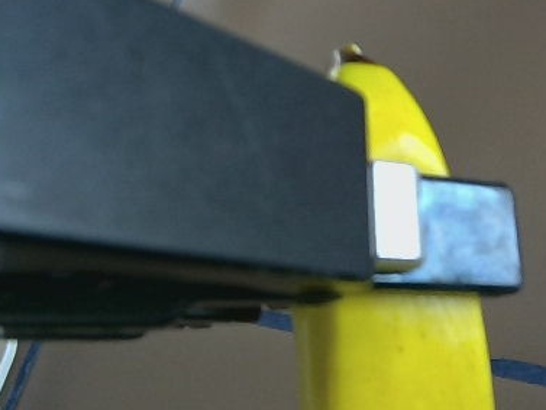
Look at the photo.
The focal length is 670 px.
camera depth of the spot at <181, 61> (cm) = 7.1
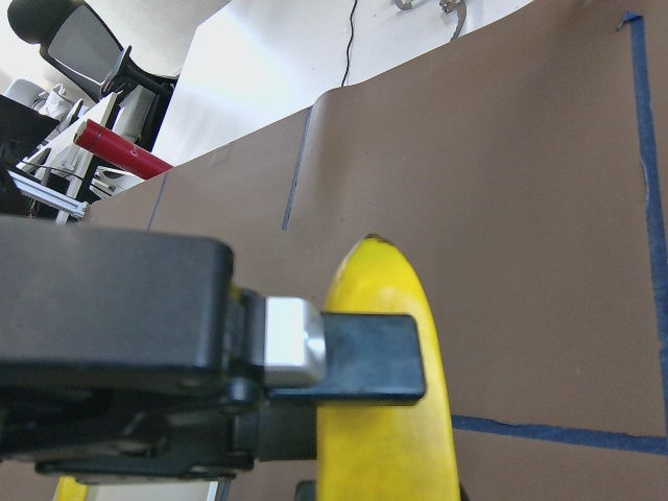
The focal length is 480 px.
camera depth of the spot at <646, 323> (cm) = 30.8
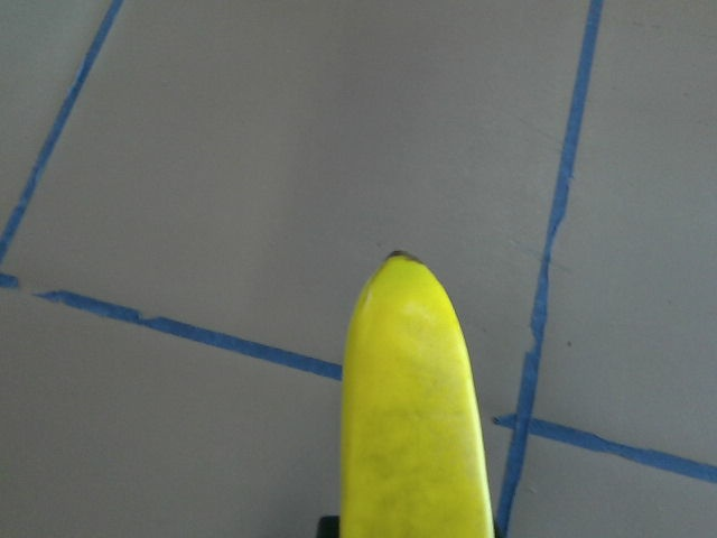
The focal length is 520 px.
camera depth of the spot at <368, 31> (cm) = 42.8
